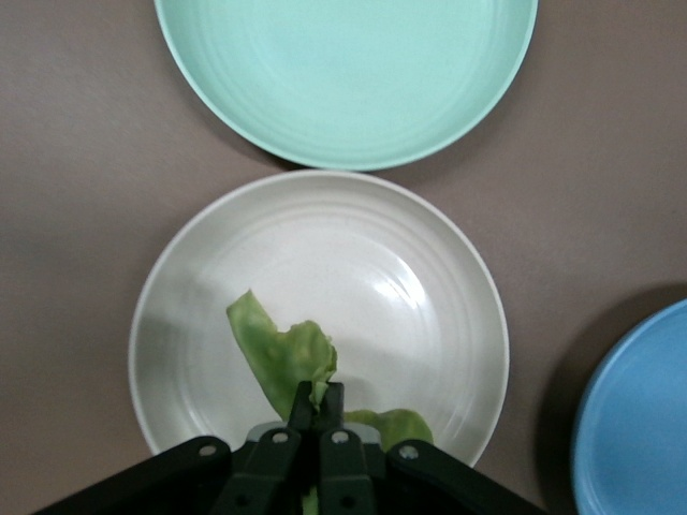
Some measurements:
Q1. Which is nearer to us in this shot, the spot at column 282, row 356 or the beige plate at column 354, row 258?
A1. The spot at column 282, row 356.

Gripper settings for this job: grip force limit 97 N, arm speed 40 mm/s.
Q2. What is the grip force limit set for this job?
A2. The grip force limit is 97 N.

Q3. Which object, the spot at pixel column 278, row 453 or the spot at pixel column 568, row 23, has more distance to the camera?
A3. The spot at pixel column 568, row 23.

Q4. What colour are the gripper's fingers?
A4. The gripper's fingers are black.

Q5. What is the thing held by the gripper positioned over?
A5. It is positioned over the round dish in the middle of the photo.

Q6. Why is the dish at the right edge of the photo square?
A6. The dish at the right edge isn't square; its visible edge is curved.

